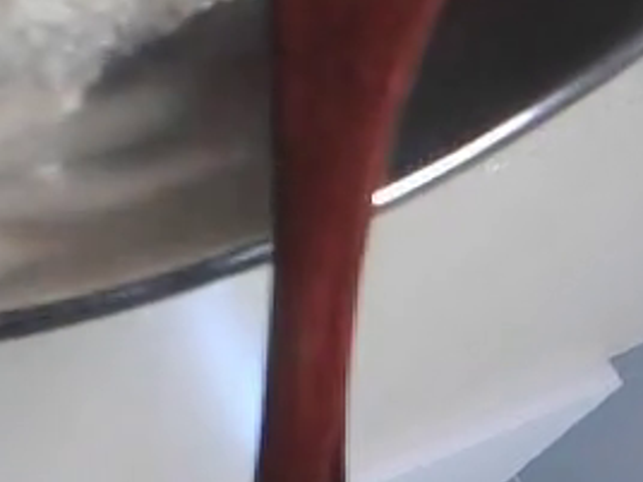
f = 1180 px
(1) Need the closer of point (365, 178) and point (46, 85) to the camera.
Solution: point (365, 178)
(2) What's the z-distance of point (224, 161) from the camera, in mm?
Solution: 131
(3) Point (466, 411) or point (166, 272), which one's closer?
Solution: point (166, 272)
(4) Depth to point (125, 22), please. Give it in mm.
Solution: 125
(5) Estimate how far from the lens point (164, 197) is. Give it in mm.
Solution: 128
